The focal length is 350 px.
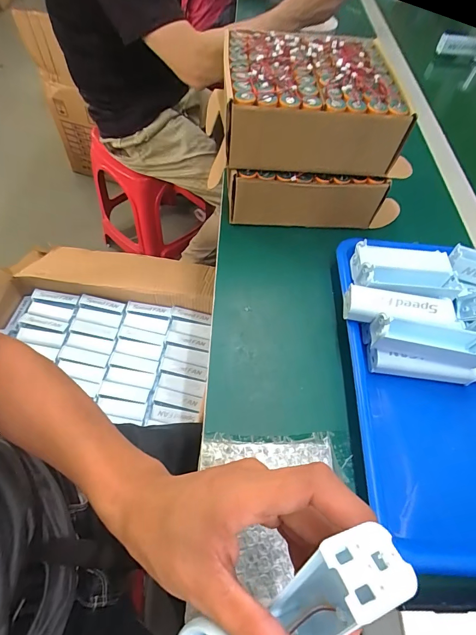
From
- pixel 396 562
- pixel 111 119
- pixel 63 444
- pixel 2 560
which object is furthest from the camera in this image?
pixel 111 119

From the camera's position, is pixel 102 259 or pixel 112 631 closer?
pixel 112 631

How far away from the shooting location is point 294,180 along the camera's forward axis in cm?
40.2

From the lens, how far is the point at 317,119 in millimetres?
343

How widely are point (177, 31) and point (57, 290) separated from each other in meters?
0.573

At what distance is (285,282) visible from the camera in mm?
414

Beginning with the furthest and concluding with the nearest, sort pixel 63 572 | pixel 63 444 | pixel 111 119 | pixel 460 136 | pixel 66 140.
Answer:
pixel 66 140 > pixel 460 136 > pixel 111 119 > pixel 63 572 > pixel 63 444

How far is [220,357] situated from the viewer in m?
0.356

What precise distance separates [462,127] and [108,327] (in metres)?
1.498

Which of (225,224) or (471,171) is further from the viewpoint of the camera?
(471,171)

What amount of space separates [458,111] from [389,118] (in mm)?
1265

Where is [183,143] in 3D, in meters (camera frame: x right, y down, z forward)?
(-0.136, -0.435, 0.866)

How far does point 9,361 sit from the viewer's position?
32.0 cm

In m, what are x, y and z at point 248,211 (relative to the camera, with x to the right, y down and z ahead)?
(0.013, -0.134, 0.440)

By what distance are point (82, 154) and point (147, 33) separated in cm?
110.3

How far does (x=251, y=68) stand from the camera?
1.200 ft

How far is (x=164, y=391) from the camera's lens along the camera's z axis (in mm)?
706

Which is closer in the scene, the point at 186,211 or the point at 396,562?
the point at 396,562

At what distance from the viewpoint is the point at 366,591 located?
0.406 feet

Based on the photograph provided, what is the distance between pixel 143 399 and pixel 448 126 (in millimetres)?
1479

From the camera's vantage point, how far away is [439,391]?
349 mm

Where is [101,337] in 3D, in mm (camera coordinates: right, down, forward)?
(-300, 45, 761)

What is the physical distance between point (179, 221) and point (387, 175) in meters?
1.214
